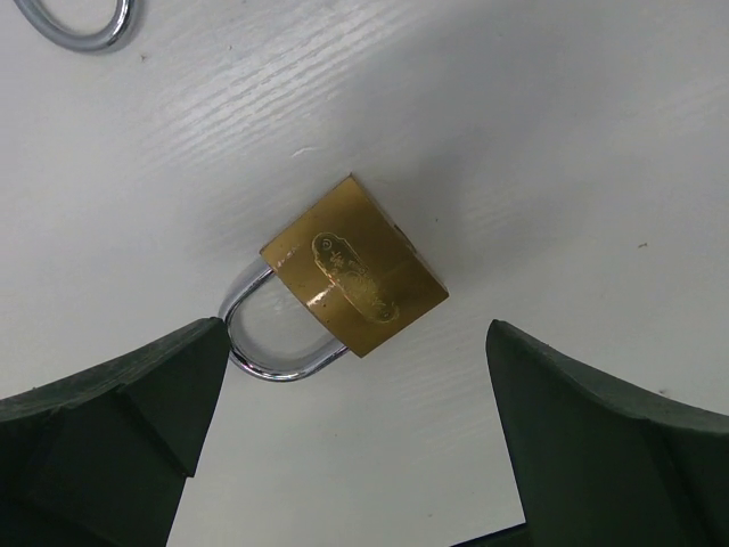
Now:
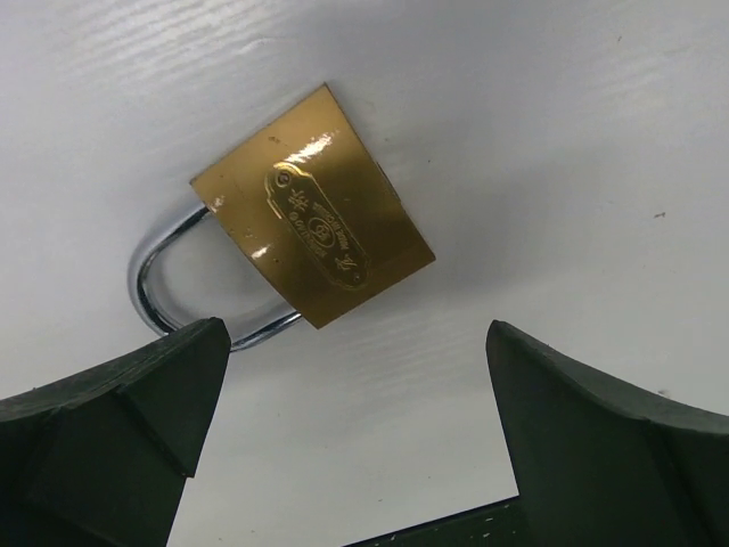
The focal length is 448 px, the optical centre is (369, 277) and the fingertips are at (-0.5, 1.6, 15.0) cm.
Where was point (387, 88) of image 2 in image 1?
[398, 171]
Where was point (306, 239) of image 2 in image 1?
[345, 287]
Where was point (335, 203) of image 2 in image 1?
[364, 259]
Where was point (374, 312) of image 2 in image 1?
[407, 343]
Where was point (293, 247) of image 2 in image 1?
[336, 294]
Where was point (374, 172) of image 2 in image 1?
[392, 234]
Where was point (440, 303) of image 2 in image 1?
[461, 333]
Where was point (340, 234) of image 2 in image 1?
[370, 281]
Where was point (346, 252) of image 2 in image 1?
[376, 295]
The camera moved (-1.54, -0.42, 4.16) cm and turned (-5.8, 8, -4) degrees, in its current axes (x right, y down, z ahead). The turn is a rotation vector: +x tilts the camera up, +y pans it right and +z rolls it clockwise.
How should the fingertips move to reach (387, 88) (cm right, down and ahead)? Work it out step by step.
Match in image 1: (398, 171)
Lens distortion: small
With the camera's turn undone = (398, 171) rotated by (5.8, -8, 4) degrees = (344, 122)
Parallax in x = 344 − 387 = -43 px
Pixels from centre = 344 − 369 = -25 px
Depth = (focal length × move right − pixels from centre × move ahead) ÷ parallax = (448 × (-1.54) − (-25) × 4.16) ÷ (-43) = (-689.92 − (-104)) ÷ (-43) = -585.92 ÷ (-43) = 13.6 cm
Right of the camera = (x − centre x) × depth ÷ focal length = (387 − 369) × 13.6 ÷ 448 = 0.5 cm
Down from the camera = (y − centre y) × depth ÷ focal length = (88 − 277) × 13.6 ÷ 448 = -5.7 cm
Offset = (right, down, depth) − fingertips = (0.5, -5.7, 13.6) − (-0.5, 1.6, 15.0) = (1.0, -7.3, -1.4) cm
Between the fingers? no
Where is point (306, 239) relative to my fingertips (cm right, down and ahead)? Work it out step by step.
Match in image 1: (345, 287)
Lens distortion: small
With the camera's turn undone = (345, 287) rotated by (5.8, -8, 4) degrees = (282, 237)
Parallax in x = 282 − 306 = -24 px
Pixels from centre = 282 − 369 = -87 px
Depth = (focal length × move right − pixels from centre × move ahead) ÷ parallax = (448 × (-1.54) − (-87) × 4.16) ÷ (-24) = (-689.92 − (-361.92)) ÷ (-24) = -328 ÷ (-24) = 13.7 cm
Right of the camera = (x − centre x) × depth ÷ focal length = (306 − 369) × 13.7 ÷ 448 = -1.9 cm
Down from the camera = (y − centre y) × depth ÷ focal length = (239 − 277) × 13.7 ÷ 448 = -1.2 cm
Offset = (right, down, depth) − fingertips = (-1.9, -1.2, 13.7) − (-0.5, 1.6, 15.0) = (-1.4, -2.8, -1.3) cm
Between the fingers? no
